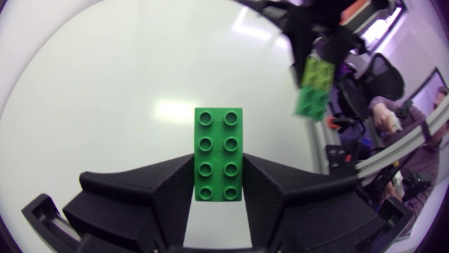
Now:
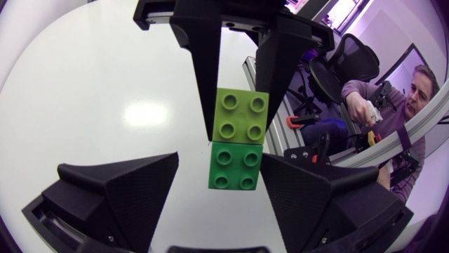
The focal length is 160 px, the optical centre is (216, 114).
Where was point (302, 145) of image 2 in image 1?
[339, 144]
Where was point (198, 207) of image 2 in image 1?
hidden
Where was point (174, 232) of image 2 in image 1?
[220, 212]
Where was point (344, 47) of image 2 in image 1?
[373, 66]
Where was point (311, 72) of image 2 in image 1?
[341, 88]
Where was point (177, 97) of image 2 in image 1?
[234, 84]
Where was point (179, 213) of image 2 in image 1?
hidden
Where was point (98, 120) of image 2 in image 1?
[153, 91]
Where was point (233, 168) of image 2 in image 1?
moved
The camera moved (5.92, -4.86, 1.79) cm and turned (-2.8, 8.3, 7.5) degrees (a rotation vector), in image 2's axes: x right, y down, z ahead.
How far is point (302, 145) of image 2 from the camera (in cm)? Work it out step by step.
In image 1: (339, 144)
Lens distortion: too large to triangulate
Estimated depth ≈ 32.0 cm
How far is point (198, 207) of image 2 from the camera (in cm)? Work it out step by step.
In image 1: hidden, so can't triangulate
Estimated depth ≈ 22.6 cm
